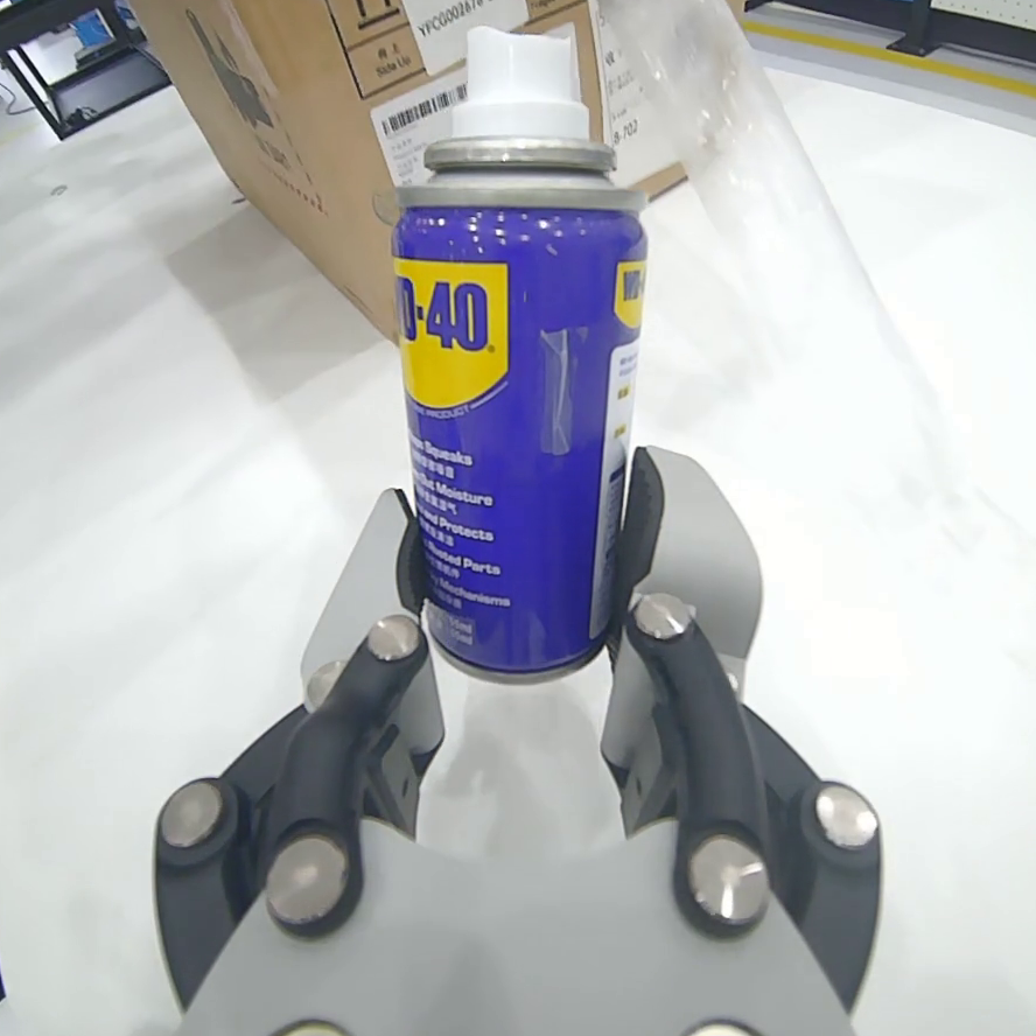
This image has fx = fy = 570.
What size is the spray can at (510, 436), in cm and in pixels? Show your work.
True span: about 10.8 cm
Endpoints: (499, 677), (529, 36)
Span in the image = sqrt((529 - 499)^2 + (677 - 36)^2) = 642 px
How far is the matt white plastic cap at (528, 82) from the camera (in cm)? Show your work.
True span: about 1.7 cm
Endpoints: (468, 81), (579, 83)
Span in the image = sqrt((579 - 468)^2 + (83 - 81)^2) = 111 px
Distance from the camera = focal length * true span / span in the image = 570 * 1.7 / 111 = 8.7 cm
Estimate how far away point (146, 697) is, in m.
0.199
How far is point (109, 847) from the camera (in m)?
0.172
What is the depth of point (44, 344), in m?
0.351
